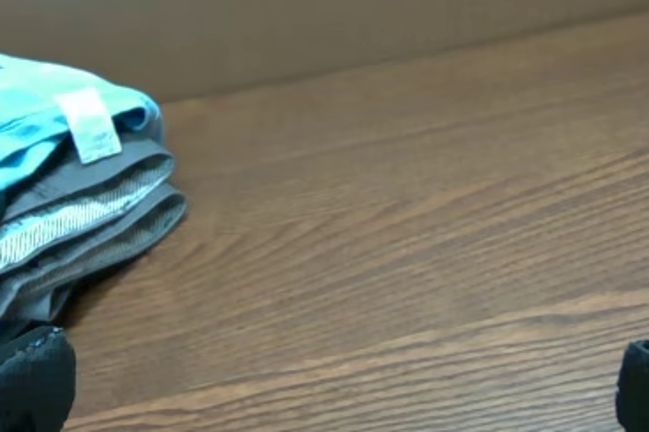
which way would the label @ (x=80, y=103) have to go, left or right, to be in the middle of the frame horizontally?

right

Fingers open to 50 millimetres. Is the label @ (x=80, y=103) narrow enough for them?

Yep.

